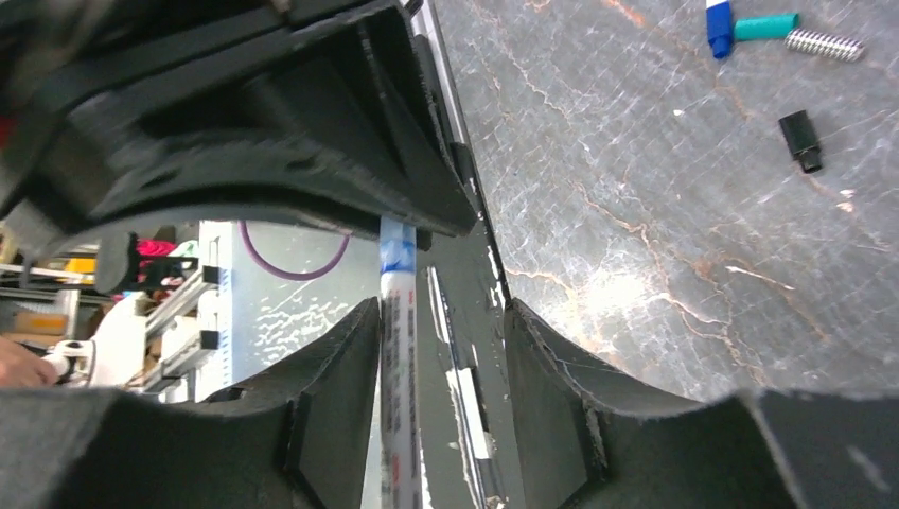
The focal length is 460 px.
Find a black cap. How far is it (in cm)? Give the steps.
Pixel: (797, 127)
Opposite edges: (791, 115), (814, 171)
Apparent size = sqrt((814 - 791)^2 + (171 - 115)^2) = 61 px
Real size: about 3.4 cm
Distance = focal length * real size / apparent size = 460 * 3.4 / 61 = 25.6 cm
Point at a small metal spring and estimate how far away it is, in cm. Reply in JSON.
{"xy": [807, 41], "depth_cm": 25.9}
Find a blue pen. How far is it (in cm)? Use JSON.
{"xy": [719, 27], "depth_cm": 28.5}
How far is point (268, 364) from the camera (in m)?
0.583
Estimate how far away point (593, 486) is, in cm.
6.1
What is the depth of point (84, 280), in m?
3.235
